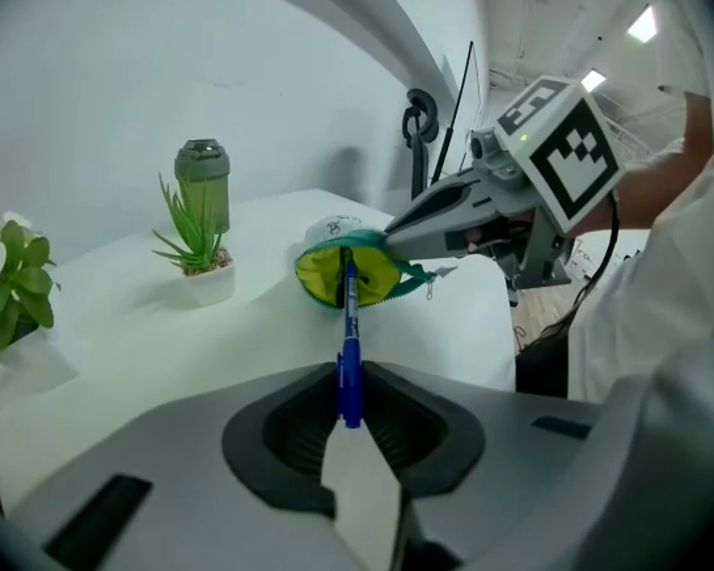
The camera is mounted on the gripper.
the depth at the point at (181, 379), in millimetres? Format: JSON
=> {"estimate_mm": 120}
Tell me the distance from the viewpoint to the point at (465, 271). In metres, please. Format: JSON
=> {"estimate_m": 0.348}
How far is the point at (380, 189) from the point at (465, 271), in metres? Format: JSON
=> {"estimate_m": 1.013}
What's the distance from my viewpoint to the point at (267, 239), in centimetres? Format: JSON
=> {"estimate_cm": 30.8}
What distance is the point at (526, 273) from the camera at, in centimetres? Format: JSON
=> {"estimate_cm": 13.6}
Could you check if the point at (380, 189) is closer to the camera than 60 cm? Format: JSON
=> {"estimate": false}
